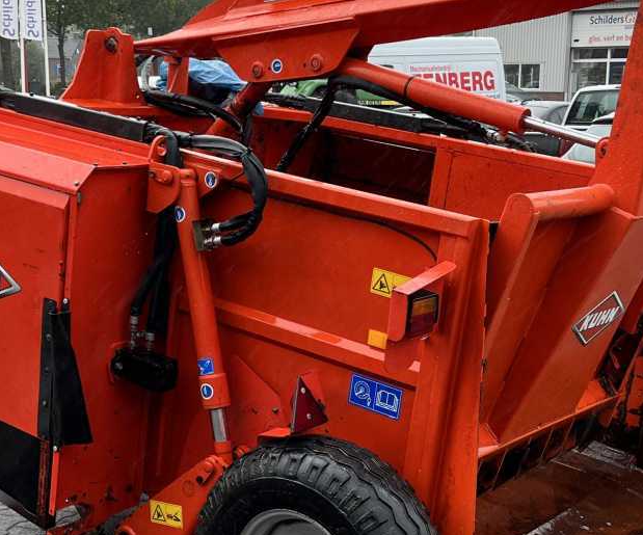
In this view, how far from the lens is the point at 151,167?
3.54 metres

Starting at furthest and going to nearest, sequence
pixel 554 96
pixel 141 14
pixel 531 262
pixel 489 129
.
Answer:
pixel 141 14
pixel 554 96
pixel 489 129
pixel 531 262

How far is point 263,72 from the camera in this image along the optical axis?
153 inches

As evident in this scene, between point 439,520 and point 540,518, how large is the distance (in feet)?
3.01

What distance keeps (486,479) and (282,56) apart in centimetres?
155

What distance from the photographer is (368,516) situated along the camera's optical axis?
3028 mm

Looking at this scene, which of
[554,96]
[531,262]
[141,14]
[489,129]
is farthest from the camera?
[141,14]

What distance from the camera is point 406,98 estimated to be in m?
3.90

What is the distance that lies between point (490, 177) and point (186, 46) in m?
1.23

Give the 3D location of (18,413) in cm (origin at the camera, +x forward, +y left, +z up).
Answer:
(362, 97, -47)

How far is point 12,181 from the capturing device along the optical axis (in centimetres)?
359

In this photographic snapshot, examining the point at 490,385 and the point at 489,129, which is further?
the point at 489,129

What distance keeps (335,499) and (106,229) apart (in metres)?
1.10

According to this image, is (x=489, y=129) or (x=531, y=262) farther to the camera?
(x=489, y=129)

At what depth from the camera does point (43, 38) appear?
78.5 ft

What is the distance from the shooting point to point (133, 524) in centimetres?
373

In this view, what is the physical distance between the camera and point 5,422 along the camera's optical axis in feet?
12.1

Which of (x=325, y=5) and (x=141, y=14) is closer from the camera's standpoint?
(x=325, y=5)

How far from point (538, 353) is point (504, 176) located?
0.96m

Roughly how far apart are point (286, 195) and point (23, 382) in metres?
1.02

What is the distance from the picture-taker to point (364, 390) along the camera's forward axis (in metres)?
3.37

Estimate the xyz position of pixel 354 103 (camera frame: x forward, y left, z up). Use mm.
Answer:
(5275, -147, 737)

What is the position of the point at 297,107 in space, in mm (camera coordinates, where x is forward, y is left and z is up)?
(5100, 107, 696)
